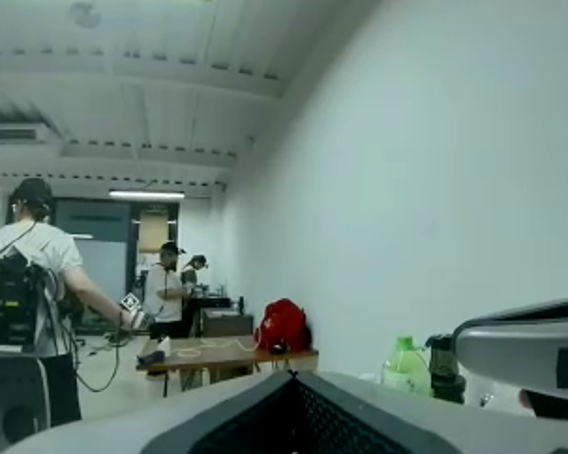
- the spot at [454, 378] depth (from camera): 51.3 cm
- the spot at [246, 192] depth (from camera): 346.0 cm
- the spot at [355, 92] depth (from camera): 141.3 cm
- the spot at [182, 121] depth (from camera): 316.6 cm
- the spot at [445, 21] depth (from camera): 84.2 cm
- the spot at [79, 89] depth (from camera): 230.1 cm
